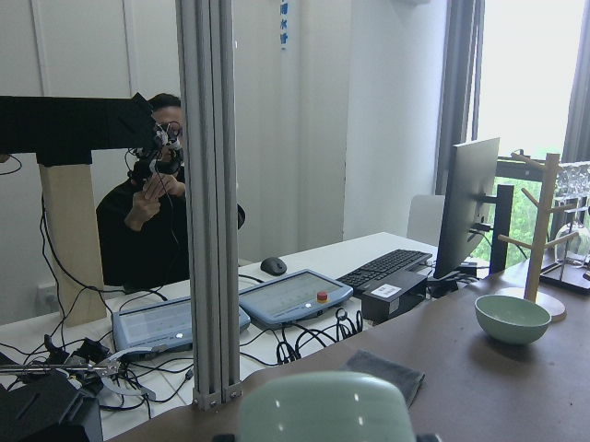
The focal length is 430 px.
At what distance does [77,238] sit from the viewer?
1041 mm

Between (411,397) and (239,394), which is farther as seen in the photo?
(411,397)

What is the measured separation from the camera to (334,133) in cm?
251.2

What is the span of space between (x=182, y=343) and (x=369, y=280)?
621 millimetres

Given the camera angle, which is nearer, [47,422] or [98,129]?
[47,422]

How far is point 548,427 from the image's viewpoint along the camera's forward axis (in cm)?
64.7

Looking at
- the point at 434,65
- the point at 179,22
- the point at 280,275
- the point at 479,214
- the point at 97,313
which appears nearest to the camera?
the point at 179,22

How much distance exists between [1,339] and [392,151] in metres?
2.311

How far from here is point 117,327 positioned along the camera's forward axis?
100.9 cm

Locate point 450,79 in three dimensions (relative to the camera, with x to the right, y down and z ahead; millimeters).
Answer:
(1078, -1004, 2985)

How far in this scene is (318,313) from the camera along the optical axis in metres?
1.171

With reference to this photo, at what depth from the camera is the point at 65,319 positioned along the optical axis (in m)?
1.044

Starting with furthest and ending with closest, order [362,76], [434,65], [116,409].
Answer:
[434,65]
[362,76]
[116,409]

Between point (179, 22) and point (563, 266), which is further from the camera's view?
point (563, 266)

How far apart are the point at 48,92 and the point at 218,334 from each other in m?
2.044

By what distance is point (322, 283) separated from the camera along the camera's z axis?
1.354 metres

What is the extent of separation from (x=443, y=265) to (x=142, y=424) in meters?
0.746

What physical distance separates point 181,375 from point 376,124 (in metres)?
2.090

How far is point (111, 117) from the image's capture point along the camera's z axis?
1.027m

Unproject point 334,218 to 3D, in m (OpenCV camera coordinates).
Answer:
(0.233, -0.029, 2.574)

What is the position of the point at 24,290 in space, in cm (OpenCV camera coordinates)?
(-136.1, 33.7, 214.7)

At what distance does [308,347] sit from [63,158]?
2.367 feet

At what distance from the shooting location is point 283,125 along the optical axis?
2.770m
